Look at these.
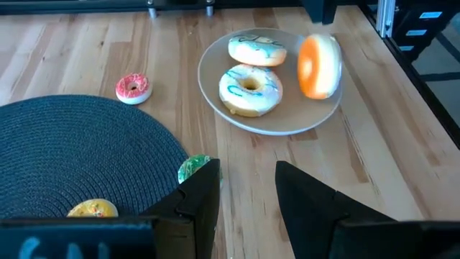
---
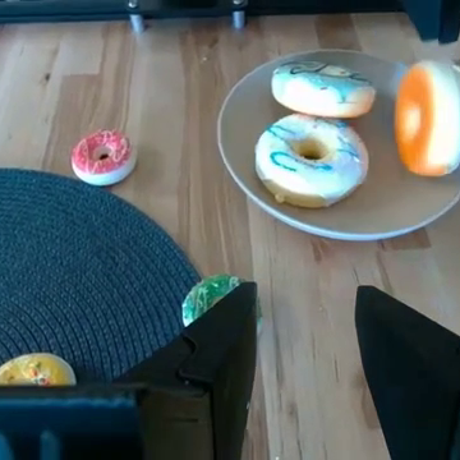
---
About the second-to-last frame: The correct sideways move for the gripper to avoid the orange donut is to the left.
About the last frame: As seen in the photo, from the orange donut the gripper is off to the left.
